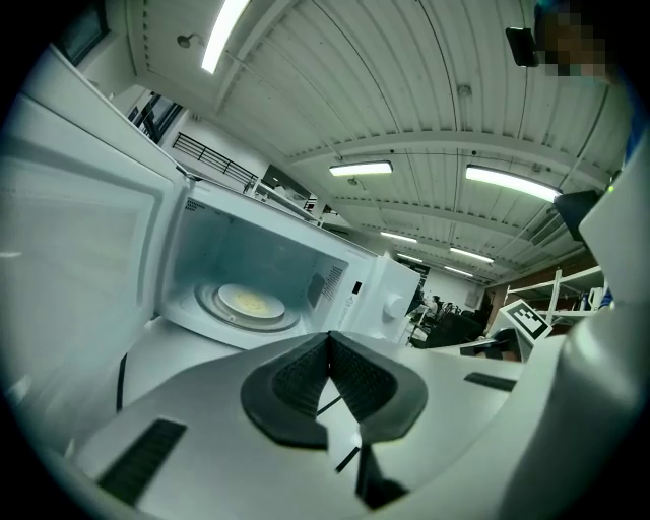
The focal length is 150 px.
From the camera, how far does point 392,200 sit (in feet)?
11.48

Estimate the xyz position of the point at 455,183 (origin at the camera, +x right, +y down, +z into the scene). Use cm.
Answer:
(212.1, -123.0, 198.0)

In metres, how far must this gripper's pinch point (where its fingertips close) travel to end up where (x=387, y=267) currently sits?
0.16

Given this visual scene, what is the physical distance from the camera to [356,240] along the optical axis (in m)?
4.42

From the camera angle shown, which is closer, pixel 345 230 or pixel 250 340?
pixel 250 340

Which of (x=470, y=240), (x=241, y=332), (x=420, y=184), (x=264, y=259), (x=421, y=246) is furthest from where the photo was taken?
(x=421, y=246)

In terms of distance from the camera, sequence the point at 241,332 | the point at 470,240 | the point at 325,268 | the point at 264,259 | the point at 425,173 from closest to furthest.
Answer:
the point at 241,332
the point at 325,268
the point at 264,259
the point at 425,173
the point at 470,240

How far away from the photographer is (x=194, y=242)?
0.24 meters

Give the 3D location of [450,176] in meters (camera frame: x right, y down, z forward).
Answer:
(1.960, -1.298, 1.909)

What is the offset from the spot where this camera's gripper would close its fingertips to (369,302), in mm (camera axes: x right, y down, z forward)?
(59, 22, 133)

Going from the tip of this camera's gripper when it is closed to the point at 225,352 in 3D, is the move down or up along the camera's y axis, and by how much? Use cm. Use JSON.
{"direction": "down", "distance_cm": 10.6}

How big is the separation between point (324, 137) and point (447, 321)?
3154 millimetres

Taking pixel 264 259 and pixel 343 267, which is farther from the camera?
pixel 264 259

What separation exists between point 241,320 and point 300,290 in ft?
0.88

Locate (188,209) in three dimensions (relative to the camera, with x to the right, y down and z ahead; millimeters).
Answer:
(-214, -72, 181)

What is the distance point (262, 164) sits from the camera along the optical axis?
10.911ft

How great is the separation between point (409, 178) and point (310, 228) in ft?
10.06

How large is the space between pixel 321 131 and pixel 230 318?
295.2cm

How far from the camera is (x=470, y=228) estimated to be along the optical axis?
8.889 feet

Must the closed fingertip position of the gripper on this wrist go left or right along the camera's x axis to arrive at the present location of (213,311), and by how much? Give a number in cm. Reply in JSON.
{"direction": "left", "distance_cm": 20.0}

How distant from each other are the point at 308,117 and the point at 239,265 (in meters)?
2.68

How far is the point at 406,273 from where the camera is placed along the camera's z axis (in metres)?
0.25

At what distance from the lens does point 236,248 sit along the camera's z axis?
0.43 meters

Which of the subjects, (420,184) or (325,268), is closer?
(325,268)

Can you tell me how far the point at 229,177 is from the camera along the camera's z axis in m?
2.99

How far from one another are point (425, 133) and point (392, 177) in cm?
122.5

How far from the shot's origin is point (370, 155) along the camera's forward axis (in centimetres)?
233.0
